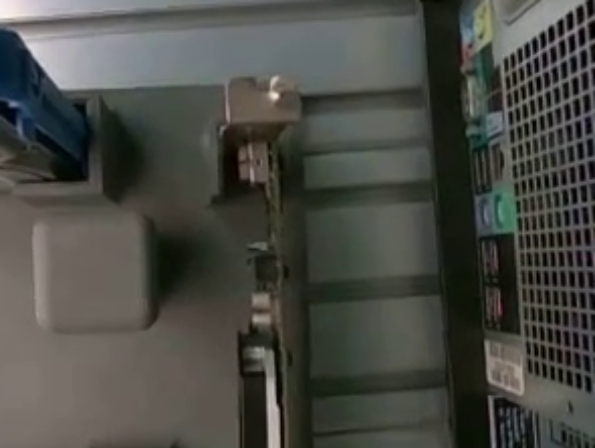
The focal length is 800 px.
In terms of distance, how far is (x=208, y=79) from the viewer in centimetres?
33.6

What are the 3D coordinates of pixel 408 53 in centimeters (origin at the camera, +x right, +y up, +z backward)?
(4.6, 7.1, -34.5)

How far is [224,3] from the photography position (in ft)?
1.111

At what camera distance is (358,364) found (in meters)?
0.337

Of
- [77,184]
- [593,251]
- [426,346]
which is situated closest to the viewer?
[593,251]

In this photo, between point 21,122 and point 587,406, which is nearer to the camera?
point 21,122

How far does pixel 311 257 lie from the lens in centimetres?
33.9

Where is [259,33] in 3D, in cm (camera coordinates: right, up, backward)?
(-1.7, 8.0, -33.9)

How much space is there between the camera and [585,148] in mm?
233

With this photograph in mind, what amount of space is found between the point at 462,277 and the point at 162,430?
0.138 meters

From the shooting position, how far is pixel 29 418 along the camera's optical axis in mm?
315

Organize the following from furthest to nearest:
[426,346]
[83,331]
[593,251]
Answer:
[426,346], [593,251], [83,331]

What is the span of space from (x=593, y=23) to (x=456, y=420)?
166mm

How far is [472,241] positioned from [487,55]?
0.237ft

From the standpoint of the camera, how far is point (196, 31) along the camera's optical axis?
1.106 feet

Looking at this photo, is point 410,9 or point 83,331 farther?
point 410,9

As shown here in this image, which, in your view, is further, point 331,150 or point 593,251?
point 331,150

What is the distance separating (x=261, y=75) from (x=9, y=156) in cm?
13.9

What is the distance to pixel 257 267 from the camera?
0.261m

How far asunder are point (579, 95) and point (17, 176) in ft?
0.597

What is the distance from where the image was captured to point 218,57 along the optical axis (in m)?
0.337

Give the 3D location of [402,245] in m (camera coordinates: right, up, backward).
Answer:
(0.044, -0.009, -0.341)

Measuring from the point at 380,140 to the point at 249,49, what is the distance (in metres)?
0.067
